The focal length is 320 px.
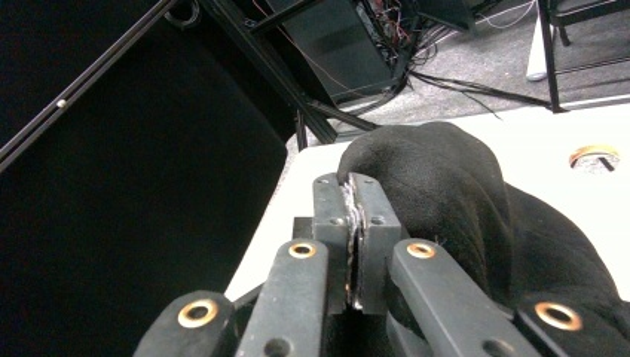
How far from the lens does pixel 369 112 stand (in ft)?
6.194

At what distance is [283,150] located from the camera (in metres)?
1.783

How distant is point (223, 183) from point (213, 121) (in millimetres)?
280

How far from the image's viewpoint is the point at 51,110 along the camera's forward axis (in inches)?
37.51

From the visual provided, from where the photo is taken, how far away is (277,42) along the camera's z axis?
61.11 inches

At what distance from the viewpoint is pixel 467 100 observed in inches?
58.93

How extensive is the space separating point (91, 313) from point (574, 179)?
1291 mm

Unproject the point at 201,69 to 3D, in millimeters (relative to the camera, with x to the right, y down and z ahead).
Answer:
(-488, -470, 1390)

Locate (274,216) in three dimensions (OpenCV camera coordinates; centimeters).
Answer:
(-8.6, 8.2, 69.1)

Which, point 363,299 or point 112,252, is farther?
point 112,252

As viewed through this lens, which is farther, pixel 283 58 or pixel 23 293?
pixel 283 58

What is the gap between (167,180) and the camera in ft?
4.082

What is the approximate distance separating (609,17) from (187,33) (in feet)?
5.672

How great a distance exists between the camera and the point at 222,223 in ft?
4.679

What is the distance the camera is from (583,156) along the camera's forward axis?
396 millimetres

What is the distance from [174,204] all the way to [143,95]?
42.2 centimetres

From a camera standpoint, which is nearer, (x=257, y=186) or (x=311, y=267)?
(x=311, y=267)
